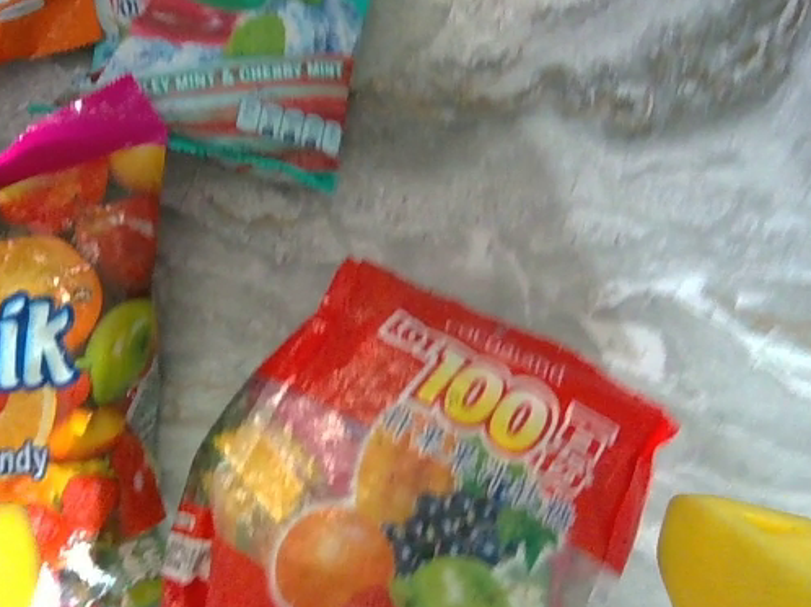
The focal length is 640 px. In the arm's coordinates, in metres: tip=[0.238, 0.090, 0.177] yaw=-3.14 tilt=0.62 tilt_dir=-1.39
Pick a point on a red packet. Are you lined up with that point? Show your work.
Red packet: pixel (406, 536)
Where the gripper would land if it went straight down: (389, 462)
Offset right in the image: about 0.004 m
Offset up in the image: about -0.020 m
Image right, in the arm's axes = (cos(yaw), sin(yaw)) = (cos(-3.14), sin(-3.14)) = (-1.000, -0.002)
Image up, in the arm's axes = (-sin(yaw), cos(yaw)) = (0.002, -1.000)
Move = offset right * image right + offset up * image up = 0.004 * (-1.000, -0.002) + (-0.020) * (0.002, -1.000) = (-0.004, 0.020) m
Target = tip + move = (0.238, 0.090) + (-0.004, 0.020) = (0.234, 0.110) m
Distance to move = sqrt((-0.004)^2 + 0.020^2) = 0.02040 m
Lined up (within 0.02 m)? 0.02040 >= 0.02, so no
